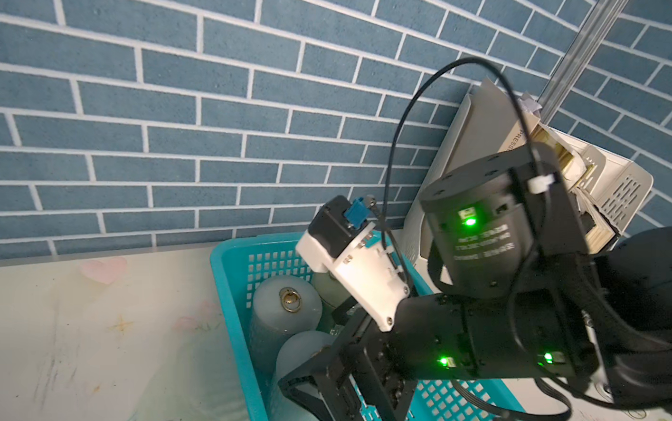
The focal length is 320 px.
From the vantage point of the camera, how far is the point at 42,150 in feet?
1.24

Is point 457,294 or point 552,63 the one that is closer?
point 457,294

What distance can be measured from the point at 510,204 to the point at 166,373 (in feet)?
1.24

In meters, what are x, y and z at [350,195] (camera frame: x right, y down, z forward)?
(0.027, -0.023, 0.626)

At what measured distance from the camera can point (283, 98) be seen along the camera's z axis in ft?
1.52

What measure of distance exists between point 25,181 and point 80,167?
0.06 meters

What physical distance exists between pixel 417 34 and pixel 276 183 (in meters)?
0.30

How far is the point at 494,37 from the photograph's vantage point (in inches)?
22.22

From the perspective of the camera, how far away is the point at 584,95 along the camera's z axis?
2.174ft

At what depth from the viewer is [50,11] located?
0.32 meters

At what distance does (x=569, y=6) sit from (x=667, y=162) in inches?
12.16

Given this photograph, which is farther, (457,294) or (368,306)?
(368,306)

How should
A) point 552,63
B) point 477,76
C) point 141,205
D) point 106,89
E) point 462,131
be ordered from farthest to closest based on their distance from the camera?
point 552,63
point 477,76
point 462,131
point 141,205
point 106,89

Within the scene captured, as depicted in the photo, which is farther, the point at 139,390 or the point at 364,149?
the point at 364,149

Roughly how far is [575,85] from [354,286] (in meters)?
0.73

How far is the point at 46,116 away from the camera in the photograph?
1.191ft

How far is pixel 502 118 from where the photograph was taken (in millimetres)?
427

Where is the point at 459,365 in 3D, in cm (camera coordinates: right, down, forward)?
(6.9, 8.2, 17.1)

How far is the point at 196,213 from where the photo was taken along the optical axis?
508 mm

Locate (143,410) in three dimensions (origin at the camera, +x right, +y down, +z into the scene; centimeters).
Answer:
(-19.8, 19.3, 31.0)

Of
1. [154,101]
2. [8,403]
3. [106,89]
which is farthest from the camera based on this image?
[154,101]

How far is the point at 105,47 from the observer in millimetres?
354

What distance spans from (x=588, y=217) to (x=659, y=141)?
0.847ft
